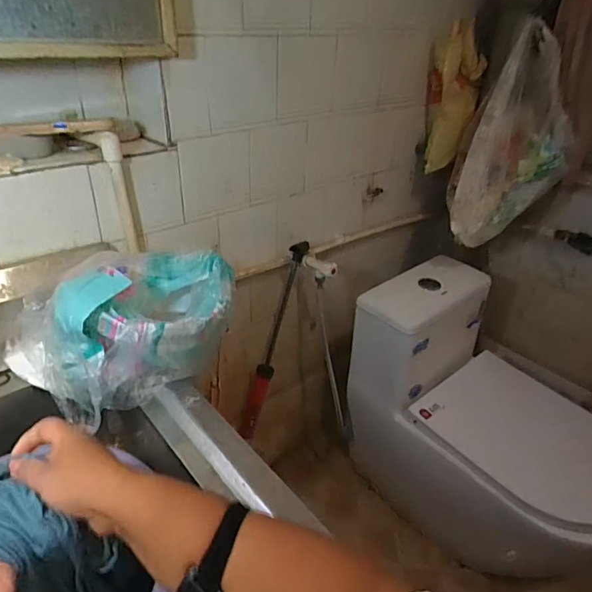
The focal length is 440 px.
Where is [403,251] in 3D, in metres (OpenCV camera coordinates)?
(0.372, -0.153, 1.533)

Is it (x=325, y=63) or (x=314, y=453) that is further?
(x=314, y=453)

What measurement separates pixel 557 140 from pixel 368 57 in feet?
1.51

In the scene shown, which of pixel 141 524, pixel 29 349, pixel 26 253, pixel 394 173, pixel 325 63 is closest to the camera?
pixel 141 524

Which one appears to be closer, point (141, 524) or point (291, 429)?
point (141, 524)

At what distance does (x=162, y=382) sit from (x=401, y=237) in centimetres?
109.9

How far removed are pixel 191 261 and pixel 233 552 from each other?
425 millimetres

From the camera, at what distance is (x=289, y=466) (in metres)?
1.39

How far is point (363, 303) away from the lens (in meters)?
1.07

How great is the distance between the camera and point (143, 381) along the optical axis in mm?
611

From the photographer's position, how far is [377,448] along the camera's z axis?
4.046 feet

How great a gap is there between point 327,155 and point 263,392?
1.937ft

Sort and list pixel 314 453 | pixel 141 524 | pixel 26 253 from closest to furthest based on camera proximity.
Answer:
pixel 141 524, pixel 26 253, pixel 314 453

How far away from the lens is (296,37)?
0.82m

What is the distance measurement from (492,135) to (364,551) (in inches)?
45.30

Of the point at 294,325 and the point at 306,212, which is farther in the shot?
the point at 294,325

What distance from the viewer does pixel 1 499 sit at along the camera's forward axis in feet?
1.21

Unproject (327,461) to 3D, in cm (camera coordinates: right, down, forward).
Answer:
(9.9, 51.8, 136.6)

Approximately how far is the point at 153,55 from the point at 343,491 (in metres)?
1.20

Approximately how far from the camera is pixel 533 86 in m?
1.00

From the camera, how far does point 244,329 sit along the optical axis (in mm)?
1057

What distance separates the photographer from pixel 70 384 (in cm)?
60.3

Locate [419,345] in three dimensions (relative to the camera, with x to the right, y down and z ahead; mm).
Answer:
(282, 114, 1002)
